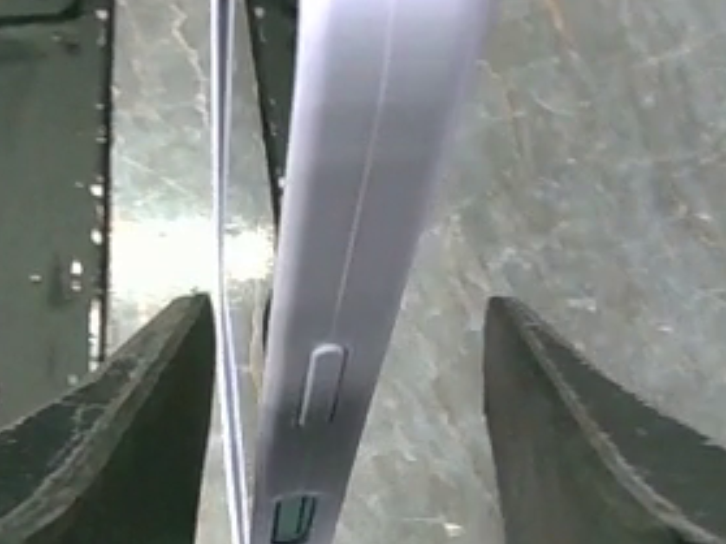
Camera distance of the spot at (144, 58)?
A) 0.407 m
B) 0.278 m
A) 0.407 m
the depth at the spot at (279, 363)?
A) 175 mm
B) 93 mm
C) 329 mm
B) 93 mm
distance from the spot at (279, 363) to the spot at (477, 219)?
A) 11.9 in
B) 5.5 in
A) 11.9 in
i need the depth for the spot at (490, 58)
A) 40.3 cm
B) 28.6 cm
A) 40.3 cm
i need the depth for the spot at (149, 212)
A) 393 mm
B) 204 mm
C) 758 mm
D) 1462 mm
A) 393 mm
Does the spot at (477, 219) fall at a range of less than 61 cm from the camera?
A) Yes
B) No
A) Yes
